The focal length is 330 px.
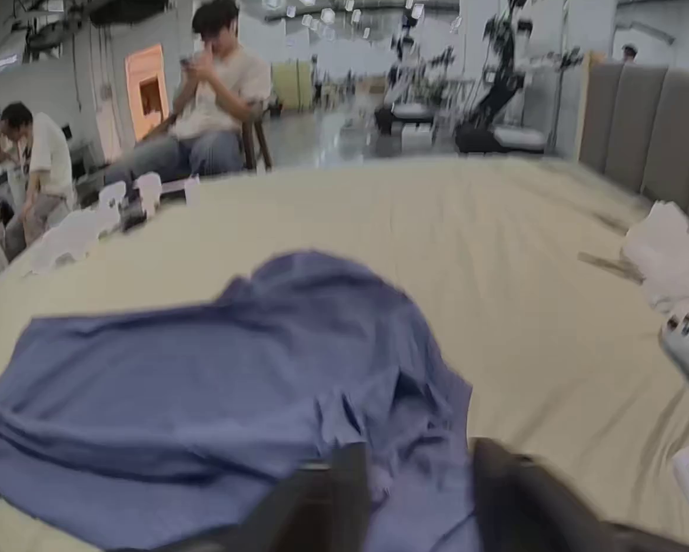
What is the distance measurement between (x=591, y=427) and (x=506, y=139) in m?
2.41

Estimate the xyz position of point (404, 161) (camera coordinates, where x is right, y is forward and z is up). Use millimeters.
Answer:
(158, 902, 324)

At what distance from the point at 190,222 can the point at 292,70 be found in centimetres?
670.1

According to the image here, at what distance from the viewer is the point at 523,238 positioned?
461 millimetres

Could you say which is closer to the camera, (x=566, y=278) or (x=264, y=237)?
(x=566, y=278)

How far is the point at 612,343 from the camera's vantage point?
264 mm

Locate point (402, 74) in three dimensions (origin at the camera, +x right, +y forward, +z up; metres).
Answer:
(0.549, 3.448, 2.359)

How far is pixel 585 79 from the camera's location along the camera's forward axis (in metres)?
0.70

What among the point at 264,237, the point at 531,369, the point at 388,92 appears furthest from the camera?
the point at 388,92

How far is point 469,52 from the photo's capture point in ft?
14.45

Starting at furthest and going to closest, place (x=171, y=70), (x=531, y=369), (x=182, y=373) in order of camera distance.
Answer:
(x=171, y=70), (x=182, y=373), (x=531, y=369)

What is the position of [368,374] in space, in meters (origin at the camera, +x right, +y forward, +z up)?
(0.019, 0.291, -0.088)

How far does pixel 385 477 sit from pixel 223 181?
3.129 ft

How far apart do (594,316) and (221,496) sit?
0.41 metres

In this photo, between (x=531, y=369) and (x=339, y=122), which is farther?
(x=339, y=122)

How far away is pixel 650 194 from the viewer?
0.52m

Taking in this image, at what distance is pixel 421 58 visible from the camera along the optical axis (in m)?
3.28

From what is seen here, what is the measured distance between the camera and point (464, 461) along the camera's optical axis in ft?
0.67

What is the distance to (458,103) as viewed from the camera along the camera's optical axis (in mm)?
3599

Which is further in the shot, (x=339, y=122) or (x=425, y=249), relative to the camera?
(x=339, y=122)

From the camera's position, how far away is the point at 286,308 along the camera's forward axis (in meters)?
0.36

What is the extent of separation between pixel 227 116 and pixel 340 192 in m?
1.02

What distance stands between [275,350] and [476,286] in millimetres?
242
